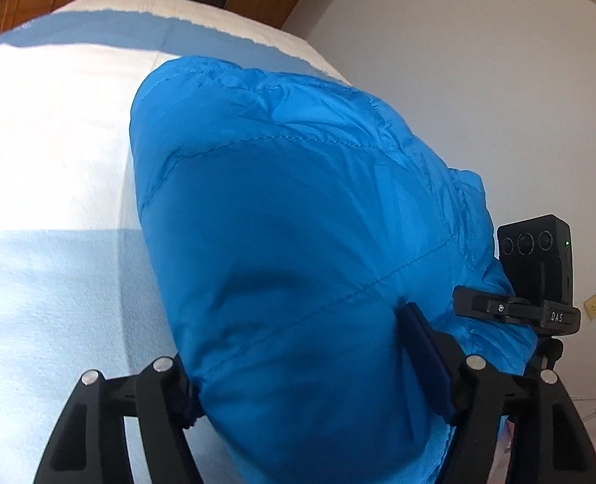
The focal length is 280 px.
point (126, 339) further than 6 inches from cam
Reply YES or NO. NO
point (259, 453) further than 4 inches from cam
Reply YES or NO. NO
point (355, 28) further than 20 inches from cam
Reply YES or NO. YES
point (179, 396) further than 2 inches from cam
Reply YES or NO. YES
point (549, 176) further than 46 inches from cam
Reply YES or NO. NO
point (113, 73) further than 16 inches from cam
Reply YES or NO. NO
